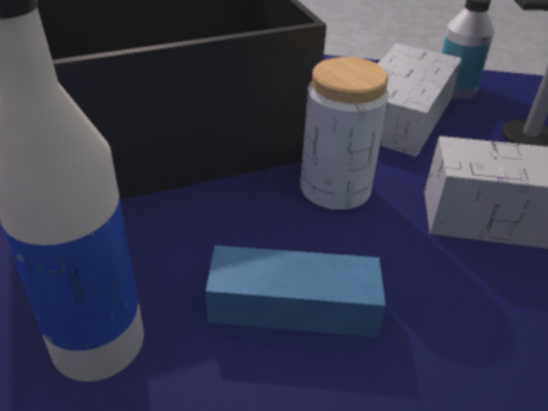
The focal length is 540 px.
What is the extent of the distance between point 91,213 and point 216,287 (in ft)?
0.488

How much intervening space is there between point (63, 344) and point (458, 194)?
370mm

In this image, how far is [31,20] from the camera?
0.263 meters

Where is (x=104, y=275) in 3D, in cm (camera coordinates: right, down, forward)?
(-11.4, 4.7, 36.2)

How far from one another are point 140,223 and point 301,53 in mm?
243

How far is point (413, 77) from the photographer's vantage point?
68.4cm

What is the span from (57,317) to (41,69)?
178 millimetres

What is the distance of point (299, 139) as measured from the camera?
623mm

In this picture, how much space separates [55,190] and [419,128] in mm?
453

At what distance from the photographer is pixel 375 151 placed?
54.5 cm

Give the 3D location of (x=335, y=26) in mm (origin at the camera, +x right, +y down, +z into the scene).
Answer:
(322, -940, 2798)

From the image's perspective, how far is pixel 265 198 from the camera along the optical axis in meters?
0.594

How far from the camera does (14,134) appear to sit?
11.36 inches

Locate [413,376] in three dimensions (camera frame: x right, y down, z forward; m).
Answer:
(0.108, 0.133, 0.441)

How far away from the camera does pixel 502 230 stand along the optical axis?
54.6cm

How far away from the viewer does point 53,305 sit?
362 mm

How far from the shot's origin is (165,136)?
0.553 m
